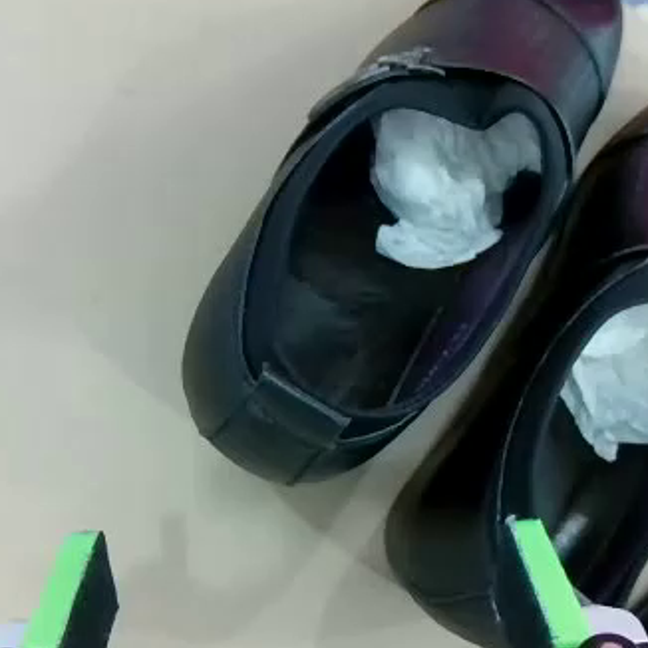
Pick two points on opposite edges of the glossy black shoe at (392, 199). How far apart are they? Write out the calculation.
True size: about 7.4 cm
Edges: (296, 142), (519, 275)
Size in the image = sqrt((519 - 296)^2 + (275 - 142)^2) = 260 px
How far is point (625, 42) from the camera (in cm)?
31.4
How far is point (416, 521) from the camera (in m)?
0.226
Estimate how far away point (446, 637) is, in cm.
25.9
